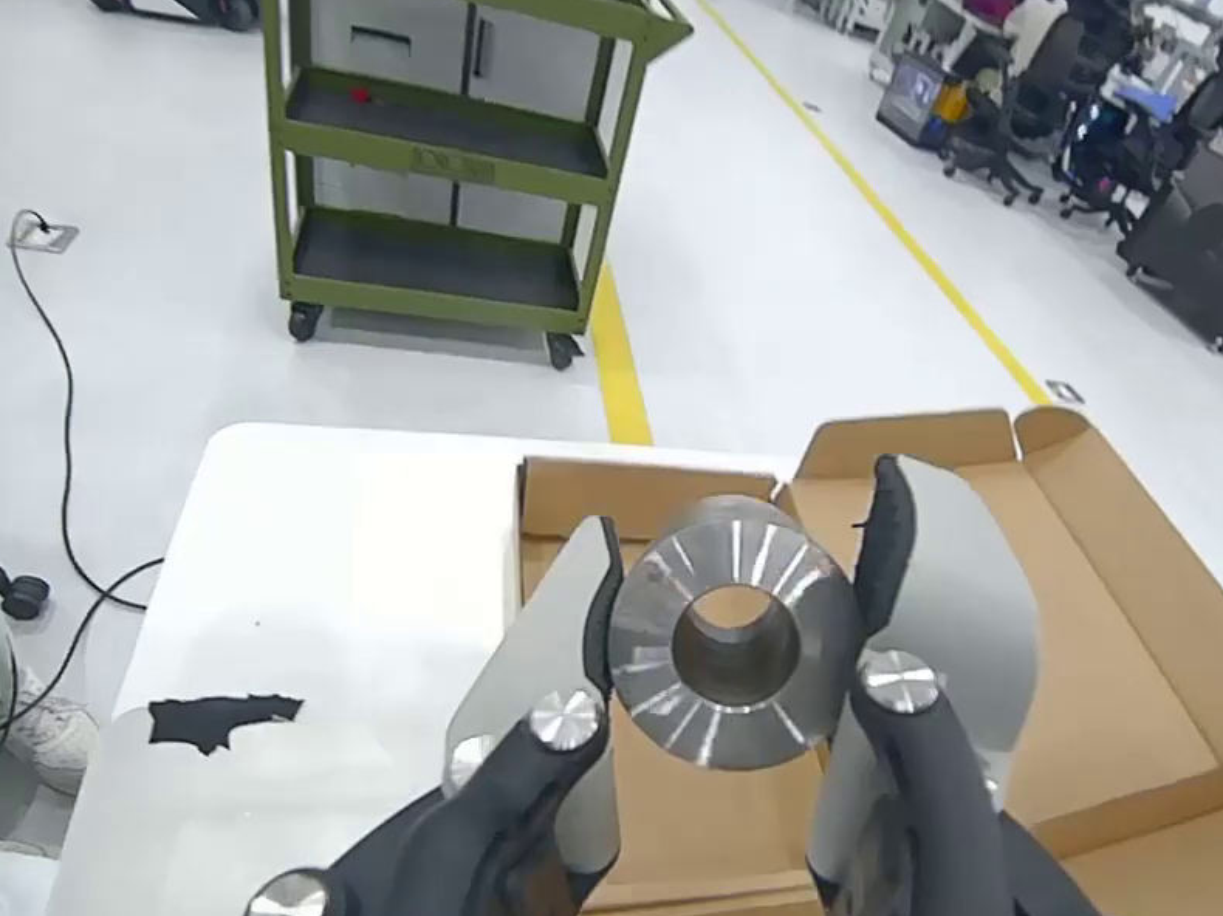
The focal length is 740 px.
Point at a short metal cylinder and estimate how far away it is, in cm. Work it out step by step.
Position in the image: (748, 686)
Edges: (647, 734), (827, 554)
Apparent size = sqrt((827 - 647)^2 + (734 - 554)^2) = 255 px
True size ≈ 3.8 cm
Distance from the camera = focal length * true size / apparent size = 740 * 3.8 / 255 = 11.0 cm
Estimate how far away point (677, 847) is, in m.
0.44
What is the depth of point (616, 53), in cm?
143.4
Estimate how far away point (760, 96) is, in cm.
372.7
